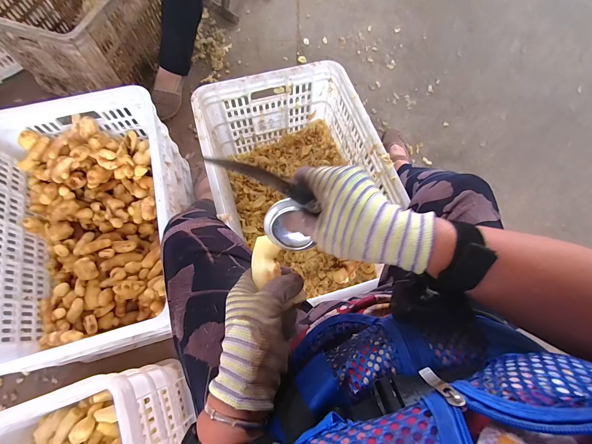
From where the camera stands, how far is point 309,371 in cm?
27.0

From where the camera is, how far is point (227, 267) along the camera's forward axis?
0.402m

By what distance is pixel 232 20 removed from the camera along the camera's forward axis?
1.089 metres

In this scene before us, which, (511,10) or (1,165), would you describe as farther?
(511,10)

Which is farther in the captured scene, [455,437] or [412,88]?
[412,88]

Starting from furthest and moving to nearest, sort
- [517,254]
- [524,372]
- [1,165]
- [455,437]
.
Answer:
[1,165]
[517,254]
[524,372]
[455,437]

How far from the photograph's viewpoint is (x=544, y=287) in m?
0.209

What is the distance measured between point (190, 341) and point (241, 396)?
159 millimetres

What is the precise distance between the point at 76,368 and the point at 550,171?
4.692ft

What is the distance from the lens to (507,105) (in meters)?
0.969

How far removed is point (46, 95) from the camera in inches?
39.80

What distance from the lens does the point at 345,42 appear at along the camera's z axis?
1.054m

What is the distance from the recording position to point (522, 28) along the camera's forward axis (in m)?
1.066

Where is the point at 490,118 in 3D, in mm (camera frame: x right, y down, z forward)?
(657, -350, 957)

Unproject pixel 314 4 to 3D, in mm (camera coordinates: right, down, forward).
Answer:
(74, -857, 1117)

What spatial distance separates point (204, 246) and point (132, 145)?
1.557ft

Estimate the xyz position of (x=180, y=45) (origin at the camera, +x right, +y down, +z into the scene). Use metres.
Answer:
(-0.353, -0.540, 0.867)

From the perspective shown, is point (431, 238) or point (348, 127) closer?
point (431, 238)

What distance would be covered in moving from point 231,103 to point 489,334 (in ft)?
2.181

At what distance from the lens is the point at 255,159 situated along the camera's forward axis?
2.786 ft

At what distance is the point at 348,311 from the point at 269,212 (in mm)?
150

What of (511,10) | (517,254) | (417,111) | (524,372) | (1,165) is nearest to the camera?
(524,372)

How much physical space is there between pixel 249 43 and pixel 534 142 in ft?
3.399
